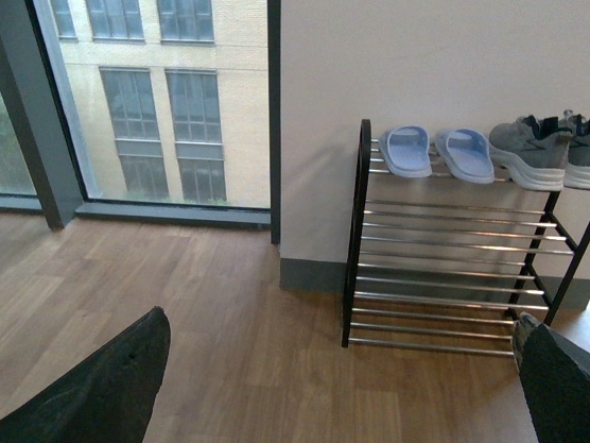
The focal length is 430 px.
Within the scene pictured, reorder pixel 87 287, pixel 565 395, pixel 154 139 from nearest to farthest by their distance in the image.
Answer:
1. pixel 565 395
2. pixel 87 287
3. pixel 154 139

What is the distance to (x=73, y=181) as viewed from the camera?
5.595ft

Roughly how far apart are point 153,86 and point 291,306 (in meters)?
0.932

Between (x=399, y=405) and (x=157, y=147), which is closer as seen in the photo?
(x=399, y=405)

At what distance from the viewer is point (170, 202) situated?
1.739m

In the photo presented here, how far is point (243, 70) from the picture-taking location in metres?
1.443

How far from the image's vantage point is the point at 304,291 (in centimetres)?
124.3

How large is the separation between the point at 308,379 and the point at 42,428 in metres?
0.968

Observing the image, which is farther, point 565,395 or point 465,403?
point 465,403

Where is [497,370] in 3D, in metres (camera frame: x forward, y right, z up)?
(0.971, 0.474, -0.348)

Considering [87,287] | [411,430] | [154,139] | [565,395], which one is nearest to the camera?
[565,395]

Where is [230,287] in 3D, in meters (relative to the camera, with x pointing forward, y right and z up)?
(1.276, -0.193, -0.199)

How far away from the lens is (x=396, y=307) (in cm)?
116.1

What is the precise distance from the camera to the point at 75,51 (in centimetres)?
150.1

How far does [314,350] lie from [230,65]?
3.178 ft

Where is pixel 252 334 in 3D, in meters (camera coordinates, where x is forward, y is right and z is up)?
(1.099, -0.112, -0.294)

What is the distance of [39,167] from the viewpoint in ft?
5.131

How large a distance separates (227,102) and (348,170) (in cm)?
63.6

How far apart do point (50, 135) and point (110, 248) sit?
491 millimetres

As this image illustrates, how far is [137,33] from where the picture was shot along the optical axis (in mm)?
1435

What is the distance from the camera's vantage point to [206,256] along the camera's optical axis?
1.430 metres

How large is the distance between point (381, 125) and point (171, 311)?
2.482ft
